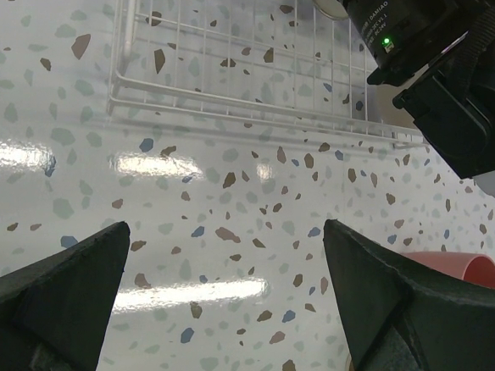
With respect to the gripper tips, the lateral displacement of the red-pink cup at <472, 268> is 11.4 inches right.
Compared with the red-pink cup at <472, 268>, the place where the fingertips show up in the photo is higher.
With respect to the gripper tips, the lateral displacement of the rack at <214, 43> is 1.0 inches left.
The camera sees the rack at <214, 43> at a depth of 14.7 inches.
